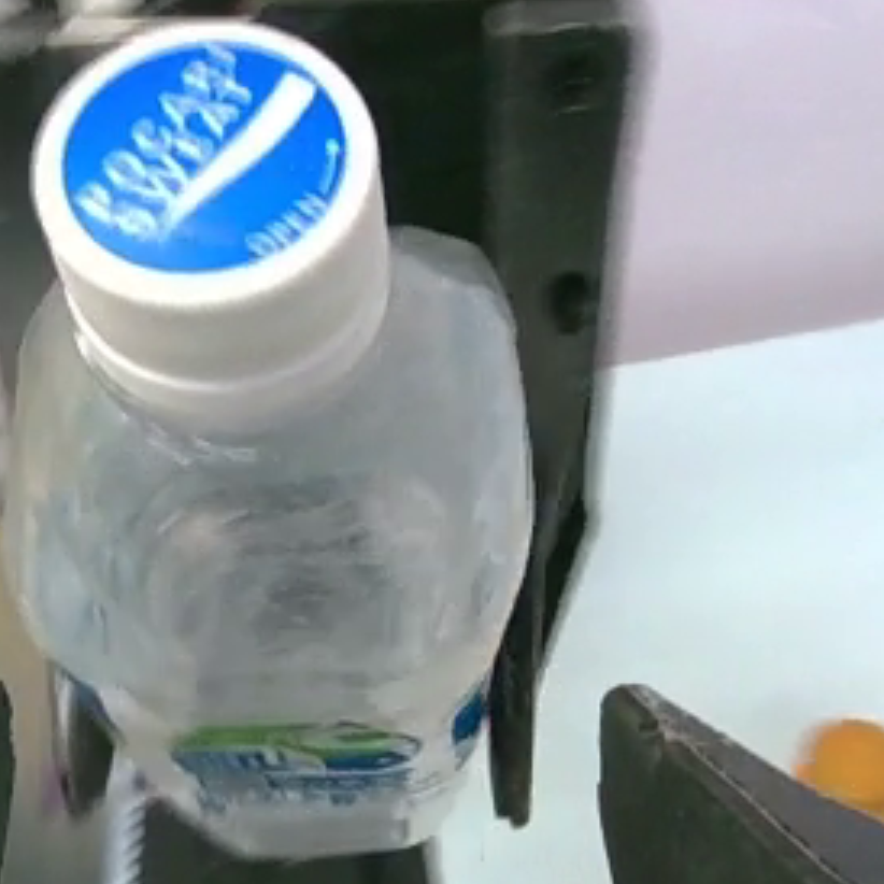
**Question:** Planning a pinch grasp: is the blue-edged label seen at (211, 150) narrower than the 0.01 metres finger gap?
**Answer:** nope

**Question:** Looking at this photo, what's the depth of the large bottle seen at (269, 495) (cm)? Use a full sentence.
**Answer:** The range from the camera to the large bottle seen at (269, 495) is 13.3 centimetres.

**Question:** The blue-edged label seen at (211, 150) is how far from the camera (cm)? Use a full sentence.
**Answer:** The blue-edged label seen at (211, 150) has a depth from the camera of 10.7 centimetres.

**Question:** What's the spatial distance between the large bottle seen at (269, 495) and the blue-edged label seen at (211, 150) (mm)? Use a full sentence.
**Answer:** As the crow flies, the large bottle seen at (269, 495) to the blue-edged label seen at (211, 150) is 39 millimetres.

